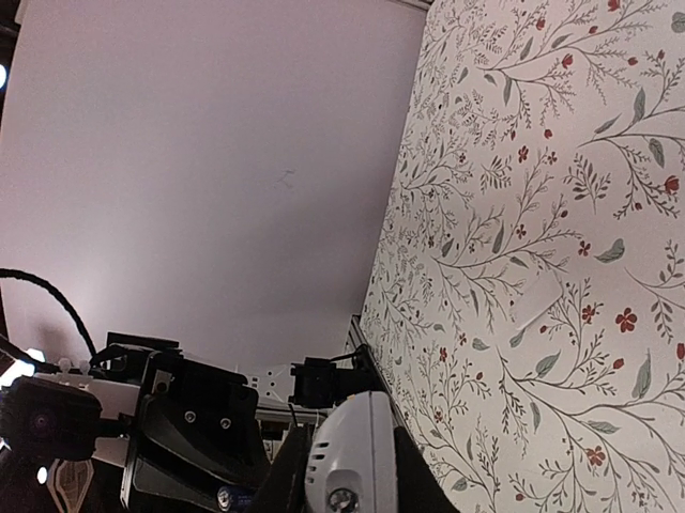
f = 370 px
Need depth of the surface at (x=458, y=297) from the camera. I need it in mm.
412mm
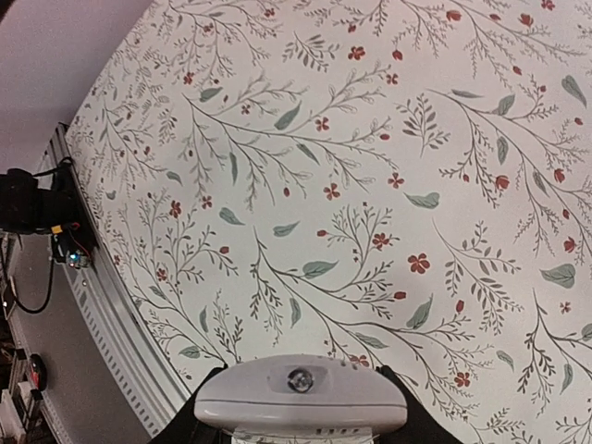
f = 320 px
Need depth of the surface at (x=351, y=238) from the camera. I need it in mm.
256mm
